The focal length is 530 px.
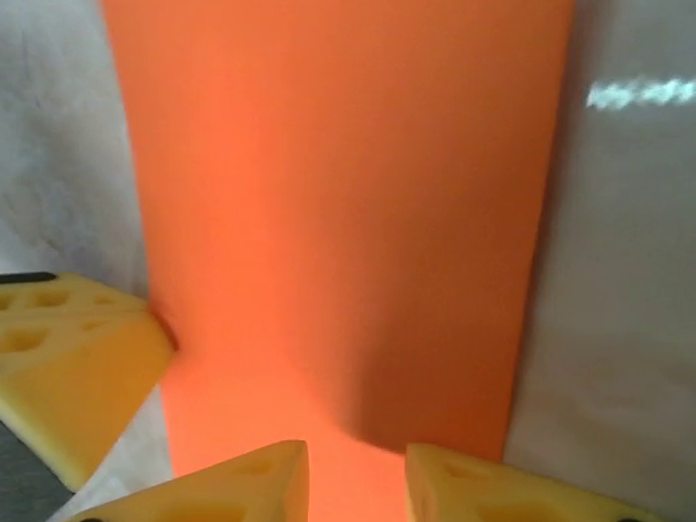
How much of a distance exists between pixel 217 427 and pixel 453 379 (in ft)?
0.244

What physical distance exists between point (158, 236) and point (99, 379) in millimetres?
33

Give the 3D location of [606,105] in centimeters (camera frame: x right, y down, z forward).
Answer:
(2.7, -1.6, 5.3)

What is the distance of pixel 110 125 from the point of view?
4.93 inches

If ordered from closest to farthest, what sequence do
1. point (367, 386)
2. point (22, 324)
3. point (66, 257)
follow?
1. point (367, 386)
2. point (22, 324)
3. point (66, 257)

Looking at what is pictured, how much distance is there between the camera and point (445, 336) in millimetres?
77

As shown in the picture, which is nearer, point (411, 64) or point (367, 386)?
point (411, 64)

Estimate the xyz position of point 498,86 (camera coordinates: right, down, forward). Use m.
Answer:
(0.017, -0.020, 0.060)

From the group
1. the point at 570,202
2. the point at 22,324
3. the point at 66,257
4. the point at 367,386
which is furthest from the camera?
the point at 66,257

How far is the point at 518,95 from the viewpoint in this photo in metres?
0.059

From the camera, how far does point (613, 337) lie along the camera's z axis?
0.197 feet

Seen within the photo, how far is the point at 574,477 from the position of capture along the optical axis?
69 mm

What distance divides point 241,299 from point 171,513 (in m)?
0.046

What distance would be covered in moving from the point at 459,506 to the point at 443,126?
0.159ft

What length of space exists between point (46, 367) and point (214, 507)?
58 millimetres

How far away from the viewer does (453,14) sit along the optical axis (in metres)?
0.061

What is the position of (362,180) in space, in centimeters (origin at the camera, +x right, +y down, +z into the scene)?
(0.2, -1.2, 7.8)

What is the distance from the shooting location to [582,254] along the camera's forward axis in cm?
6.0

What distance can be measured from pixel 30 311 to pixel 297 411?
0.071 m

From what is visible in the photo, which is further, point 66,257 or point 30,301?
point 66,257

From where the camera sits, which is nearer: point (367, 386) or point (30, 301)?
point (367, 386)

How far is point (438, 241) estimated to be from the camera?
7.3 cm

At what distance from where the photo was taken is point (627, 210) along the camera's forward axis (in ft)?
0.180
